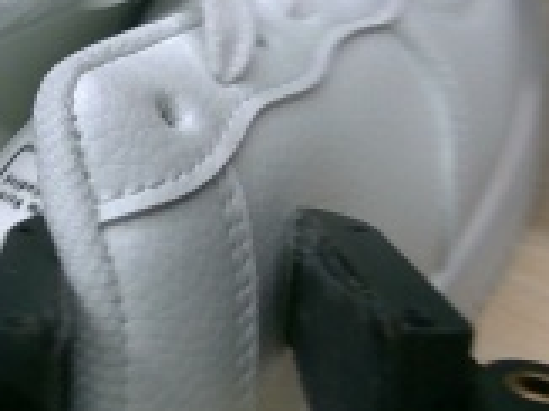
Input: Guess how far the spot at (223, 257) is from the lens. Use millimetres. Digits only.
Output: 89
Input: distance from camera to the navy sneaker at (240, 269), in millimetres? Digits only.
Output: not in the image
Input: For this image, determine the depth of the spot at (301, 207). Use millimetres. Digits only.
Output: 102
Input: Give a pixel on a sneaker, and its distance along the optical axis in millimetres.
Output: (348, 69), 122 millimeters
